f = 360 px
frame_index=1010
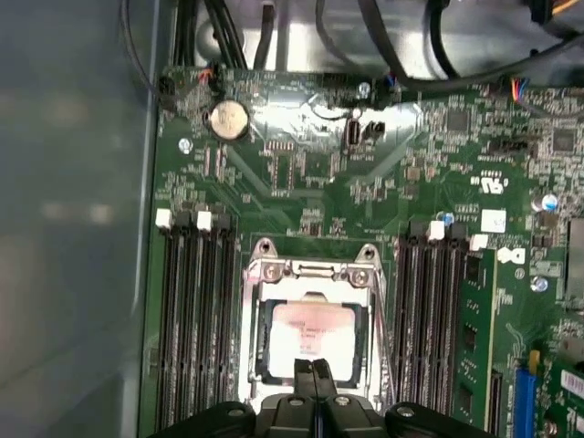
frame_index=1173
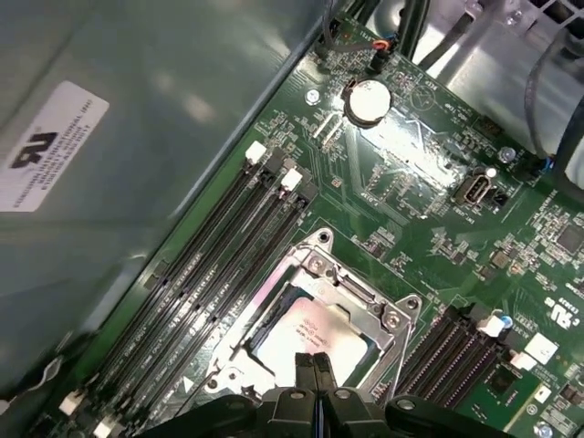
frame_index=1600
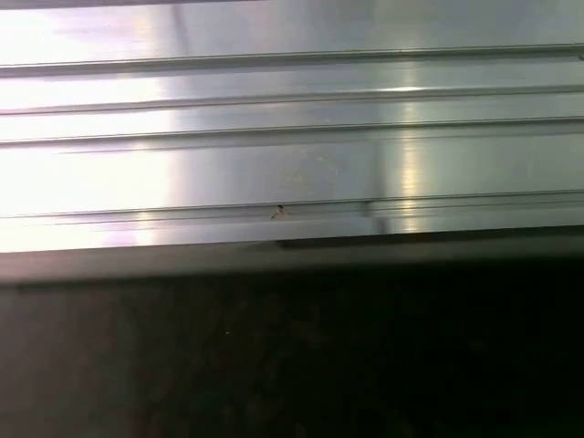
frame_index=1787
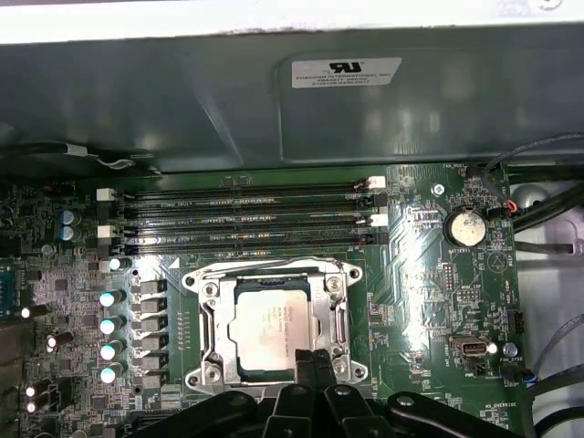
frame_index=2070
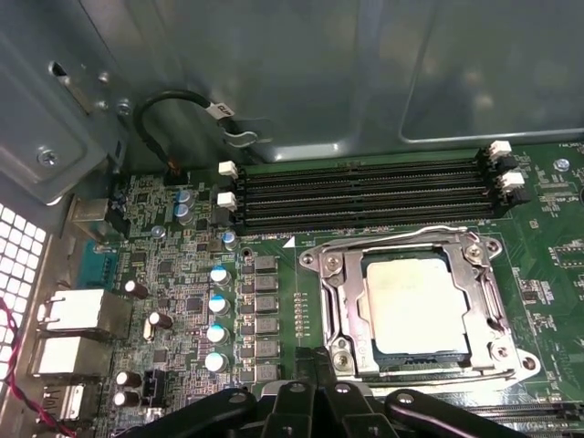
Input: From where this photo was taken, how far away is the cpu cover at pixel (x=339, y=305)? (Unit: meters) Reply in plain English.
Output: The cpu cover at pixel (x=339, y=305) lies at roughly 0.170 m from the camera.
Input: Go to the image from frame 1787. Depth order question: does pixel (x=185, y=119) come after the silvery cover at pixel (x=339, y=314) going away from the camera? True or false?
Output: false
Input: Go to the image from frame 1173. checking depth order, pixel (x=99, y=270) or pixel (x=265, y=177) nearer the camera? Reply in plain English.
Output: Between pixel (x=265, y=177) and pixel (x=99, y=270), the nearer to the camera turns out to be pixel (x=99, y=270).
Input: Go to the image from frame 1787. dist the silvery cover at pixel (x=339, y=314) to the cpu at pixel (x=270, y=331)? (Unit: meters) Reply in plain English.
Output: The vector from the silvery cover at pixel (x=339, y=314) to the cpu at pixel (x=270, y=331) has a length of 0.039 m.
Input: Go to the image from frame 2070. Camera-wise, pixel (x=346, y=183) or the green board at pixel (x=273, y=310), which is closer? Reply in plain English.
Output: Measured from the camera, the closer of pixel (x=346, y=183) and the green board at pixel (x=273, y=310) is the green board at pixel (x=273, y=310).
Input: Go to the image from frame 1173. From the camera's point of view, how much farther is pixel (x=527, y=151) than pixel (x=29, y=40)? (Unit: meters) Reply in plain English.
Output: Along the optical axis, pixel (x=527, y=151) lies beyond pixel (x=29, y=40) by 0.124 m.
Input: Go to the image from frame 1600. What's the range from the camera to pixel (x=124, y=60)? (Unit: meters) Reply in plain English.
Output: From the look of it, pixel (x=124, y=60) is 0.181 m from the camera.
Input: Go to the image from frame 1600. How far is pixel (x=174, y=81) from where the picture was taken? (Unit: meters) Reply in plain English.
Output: Pixel (x=174, y=81) has a depth from the camera of 0.181 m.
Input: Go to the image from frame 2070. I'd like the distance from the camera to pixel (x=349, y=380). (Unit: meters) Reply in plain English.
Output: The scene depth at pixel (x=349, y=380) is 0.156 m.
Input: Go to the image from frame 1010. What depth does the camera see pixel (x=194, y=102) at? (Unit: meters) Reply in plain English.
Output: Pixel (x=194, y=102) lies at roughly 0.196 m from the camera.
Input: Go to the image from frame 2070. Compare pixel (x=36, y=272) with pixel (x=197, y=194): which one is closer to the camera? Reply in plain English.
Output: The nearer to the camera, of pixel (x=36, y=272) and pixel (x=197, y=194), is pixel (x=36, y=272).
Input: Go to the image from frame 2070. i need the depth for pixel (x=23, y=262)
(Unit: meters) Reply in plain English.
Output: Pixel (x=23, y=262) lies at roughly 0.146 m from the camera.
